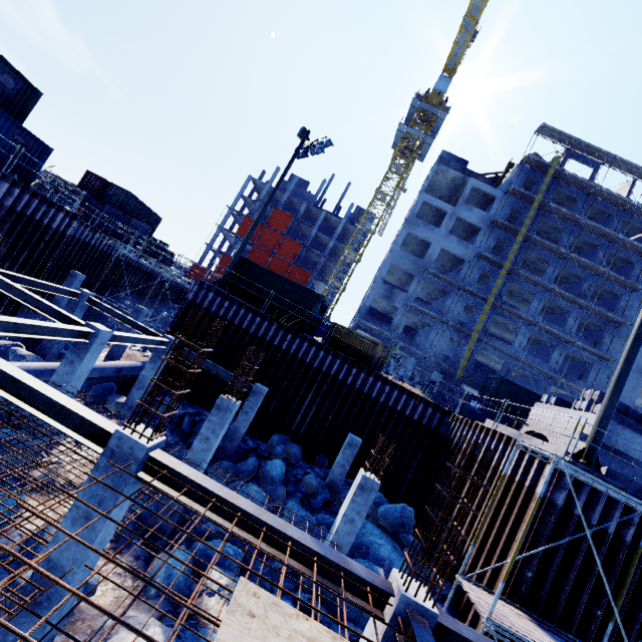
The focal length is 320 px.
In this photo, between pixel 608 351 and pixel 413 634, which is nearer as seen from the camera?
pixel 413 634

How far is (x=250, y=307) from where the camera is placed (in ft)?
59.2

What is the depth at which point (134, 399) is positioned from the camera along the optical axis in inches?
590

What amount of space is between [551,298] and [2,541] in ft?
137

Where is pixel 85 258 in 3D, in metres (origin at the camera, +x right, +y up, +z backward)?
(-18.65, 4.97, -25.45)

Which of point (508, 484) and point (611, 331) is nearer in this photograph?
point (508, 484)

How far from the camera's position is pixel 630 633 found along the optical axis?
8.57m

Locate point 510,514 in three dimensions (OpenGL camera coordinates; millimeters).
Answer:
(5941, -6067, -10086)

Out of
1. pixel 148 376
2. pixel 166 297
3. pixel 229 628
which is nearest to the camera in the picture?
pixel 229 628

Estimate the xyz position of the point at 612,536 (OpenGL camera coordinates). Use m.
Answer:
(8.15, -6.02, -8.98)

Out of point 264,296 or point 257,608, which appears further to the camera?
point 264,296

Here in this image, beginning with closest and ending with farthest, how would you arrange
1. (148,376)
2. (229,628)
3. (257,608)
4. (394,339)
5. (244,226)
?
(229,628) < (257,608) < (148,376) < (394,339) < (244,226)

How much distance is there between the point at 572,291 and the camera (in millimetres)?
35750

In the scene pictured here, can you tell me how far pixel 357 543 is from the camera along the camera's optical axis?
36.2 feet

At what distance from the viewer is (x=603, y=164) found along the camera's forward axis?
35.1 metres

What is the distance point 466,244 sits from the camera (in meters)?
34.5

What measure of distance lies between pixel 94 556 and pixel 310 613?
21.5ft

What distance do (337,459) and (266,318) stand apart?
8.18 meters

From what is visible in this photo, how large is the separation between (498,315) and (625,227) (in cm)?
1896

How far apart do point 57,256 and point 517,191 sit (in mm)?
41993

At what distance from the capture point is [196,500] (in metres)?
5.18

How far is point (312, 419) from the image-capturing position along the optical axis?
56.6 ft

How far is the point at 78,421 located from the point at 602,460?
1657 cm
